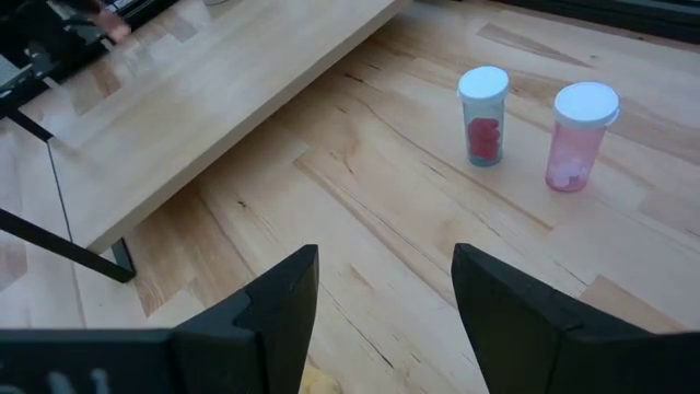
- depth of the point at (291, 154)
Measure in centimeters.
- Approximately 30.5 centimeters.
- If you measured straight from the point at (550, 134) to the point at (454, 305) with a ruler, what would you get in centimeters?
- Around 13.6 centimeters, point to point.
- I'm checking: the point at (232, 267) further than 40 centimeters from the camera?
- no
